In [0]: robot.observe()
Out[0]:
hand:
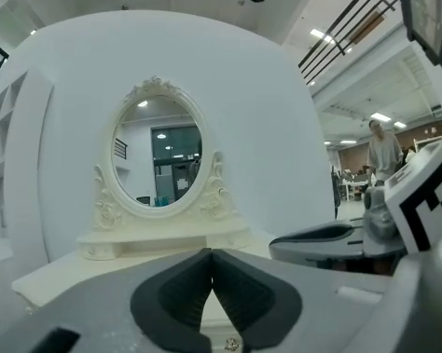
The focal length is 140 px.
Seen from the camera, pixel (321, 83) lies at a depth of 240.4 cm.
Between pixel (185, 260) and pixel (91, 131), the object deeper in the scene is pixel (91, 131).
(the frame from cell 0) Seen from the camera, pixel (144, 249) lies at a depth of 50.0 cm.
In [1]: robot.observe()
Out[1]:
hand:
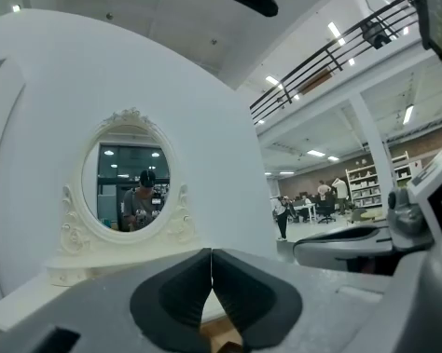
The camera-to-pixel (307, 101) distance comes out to 249.0 cm.
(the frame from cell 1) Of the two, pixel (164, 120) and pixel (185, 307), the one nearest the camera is pixel (185, 307).
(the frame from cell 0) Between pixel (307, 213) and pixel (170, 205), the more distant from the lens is pixel (307, 213).
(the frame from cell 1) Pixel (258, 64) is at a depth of 348.8 cm.
